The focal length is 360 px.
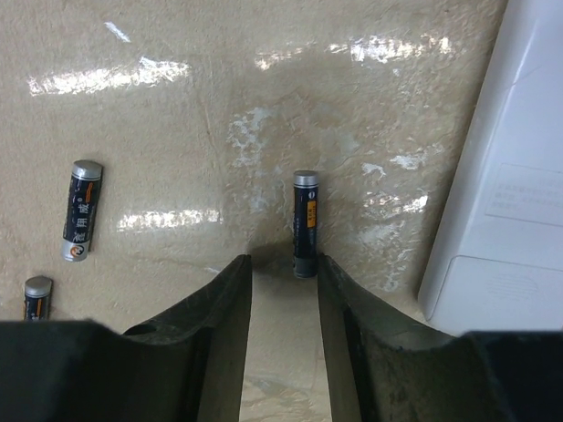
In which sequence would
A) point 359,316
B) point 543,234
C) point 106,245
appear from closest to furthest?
point 359,316 < point 543,234 < point 106,245

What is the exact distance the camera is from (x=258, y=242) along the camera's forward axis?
15.0cm

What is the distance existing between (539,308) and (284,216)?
10.3 centimetres

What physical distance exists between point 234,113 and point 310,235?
0.054 m

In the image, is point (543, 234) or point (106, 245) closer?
point (543, 234)

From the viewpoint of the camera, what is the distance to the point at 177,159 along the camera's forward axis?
14.1 cm

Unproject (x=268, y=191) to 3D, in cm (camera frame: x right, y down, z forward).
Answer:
(-0.5, -0.7, 14.3)

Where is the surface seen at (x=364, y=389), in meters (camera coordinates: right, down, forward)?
(0.014, 0.031, 0.061)

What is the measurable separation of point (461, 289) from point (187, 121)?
0.395ft

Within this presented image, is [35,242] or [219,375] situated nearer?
[219,375]

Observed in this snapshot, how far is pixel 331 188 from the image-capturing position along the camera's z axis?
0.140m

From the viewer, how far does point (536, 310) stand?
5.15 inches

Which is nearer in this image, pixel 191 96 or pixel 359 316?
pixel 359 316

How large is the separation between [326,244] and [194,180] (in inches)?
2.33

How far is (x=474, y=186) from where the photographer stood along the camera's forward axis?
120 mm

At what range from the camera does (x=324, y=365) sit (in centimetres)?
16.8

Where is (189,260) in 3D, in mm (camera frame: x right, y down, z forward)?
(-40, 21, 155)

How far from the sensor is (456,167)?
134mm

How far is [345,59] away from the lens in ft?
0.411

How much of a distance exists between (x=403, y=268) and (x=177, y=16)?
0.421ft

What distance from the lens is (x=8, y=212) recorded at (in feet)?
0.506

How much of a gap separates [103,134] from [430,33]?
125mm

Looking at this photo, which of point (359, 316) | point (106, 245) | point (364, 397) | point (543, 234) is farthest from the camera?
point (106, 245)
